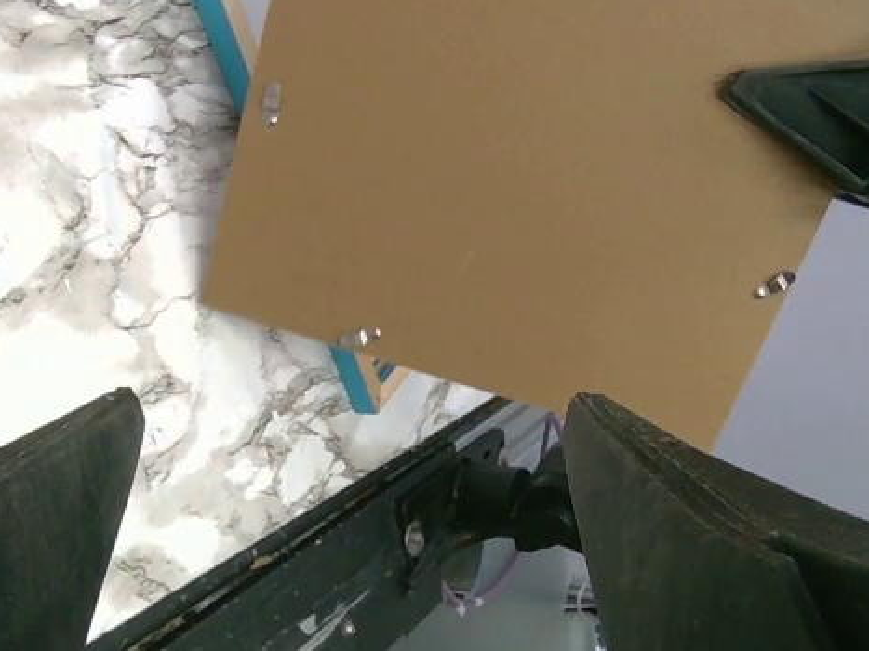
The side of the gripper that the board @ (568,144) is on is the right.
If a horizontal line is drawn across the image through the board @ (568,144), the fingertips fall below it.
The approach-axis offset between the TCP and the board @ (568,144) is 0.222 metres.
